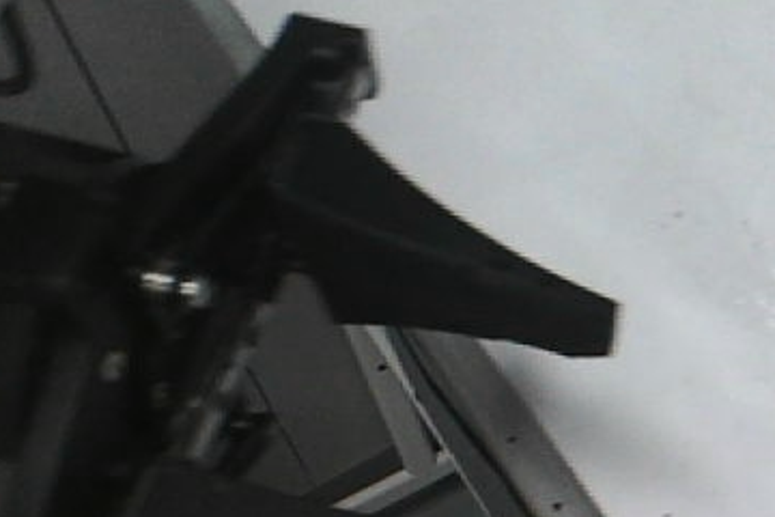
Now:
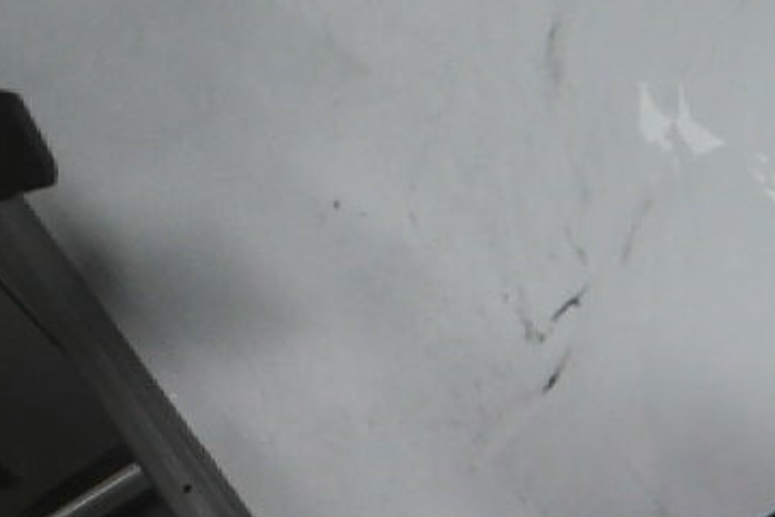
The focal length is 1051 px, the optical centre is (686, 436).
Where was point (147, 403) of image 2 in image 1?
[486, 372]
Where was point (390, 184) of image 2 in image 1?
[730, 196]
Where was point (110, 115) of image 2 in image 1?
[488, 152]
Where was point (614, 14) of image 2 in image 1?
out of view
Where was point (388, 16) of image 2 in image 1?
[745, 73]
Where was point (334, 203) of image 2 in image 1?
[678, 213]
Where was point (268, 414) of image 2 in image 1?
[594, 377]
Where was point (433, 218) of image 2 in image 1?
[764, 221]
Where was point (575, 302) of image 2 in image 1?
out of view
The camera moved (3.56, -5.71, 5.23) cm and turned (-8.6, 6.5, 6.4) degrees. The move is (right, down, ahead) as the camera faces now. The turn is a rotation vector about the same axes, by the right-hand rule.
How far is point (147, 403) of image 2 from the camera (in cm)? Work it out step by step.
Match in image 1: (486, 372)
Lens distortion: small
Without the rotation = (486, 372) rotated by (8.6, -6.5, -6.4) degrees = (339, 238)
Parallax in x = 339 - 147 = 192 px
Pixels from centre = 339 - 686 = -347 px
Depth = (focal length * move right - pixels from centre * move ahead) / parallax = (1051 * 3.56 - (-347) * 5.23) / 192 = (3741.56 - (-1814.81)) / 192 = 5556.37 / 192 = 28.9 cm
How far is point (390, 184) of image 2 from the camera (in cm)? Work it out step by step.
Match in image 1: (730, 196)
Lens distortion: small
Without the rotation = (730, 196) rotated by (8.6, -6.5, -6.4) degrees = (572, 25)
Parallax in x = 572 - 390 = 182 px
Pixels from centre = 572 - 686 = -114 px
Depth = (focal length * move right - pixels from centre * move ahead) / parallax = (1051 * 3.56 - (-114) * 5.23) / 182 = (3741.56 - (-596.22)) / 182 = 4337.78 / 182 = 23.8 cm
